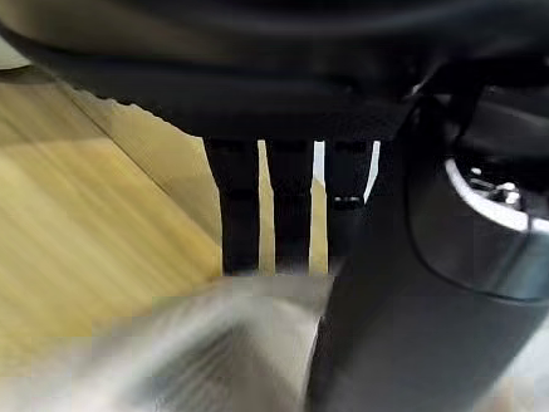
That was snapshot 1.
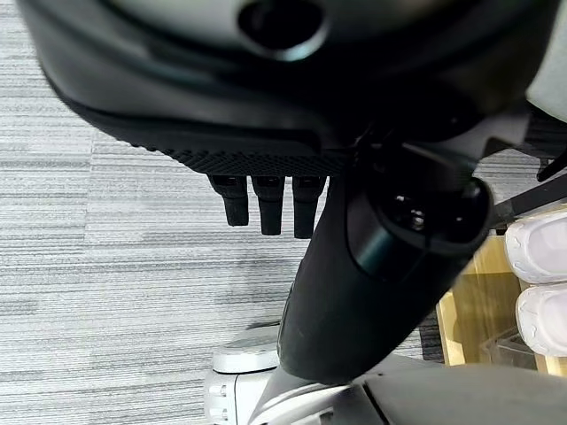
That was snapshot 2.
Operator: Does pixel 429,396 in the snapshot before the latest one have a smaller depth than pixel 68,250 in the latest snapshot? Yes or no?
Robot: Yes
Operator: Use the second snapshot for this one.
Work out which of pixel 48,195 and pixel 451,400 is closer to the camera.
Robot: Pixel 451,400
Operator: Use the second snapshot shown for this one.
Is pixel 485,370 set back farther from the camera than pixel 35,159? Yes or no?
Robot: No
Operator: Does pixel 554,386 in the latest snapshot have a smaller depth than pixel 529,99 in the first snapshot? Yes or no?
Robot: No
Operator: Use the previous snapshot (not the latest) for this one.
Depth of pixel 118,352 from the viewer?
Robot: 10.8 centimeters
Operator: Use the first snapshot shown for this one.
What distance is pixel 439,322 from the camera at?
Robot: 5.9 centimeters
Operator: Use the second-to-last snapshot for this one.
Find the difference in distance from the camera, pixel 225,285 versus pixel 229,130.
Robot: 5.2 centimeters
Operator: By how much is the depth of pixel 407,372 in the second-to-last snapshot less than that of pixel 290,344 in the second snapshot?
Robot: 2.6 centimeters
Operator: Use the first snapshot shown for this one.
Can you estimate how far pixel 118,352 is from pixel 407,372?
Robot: 7.7 centimeters
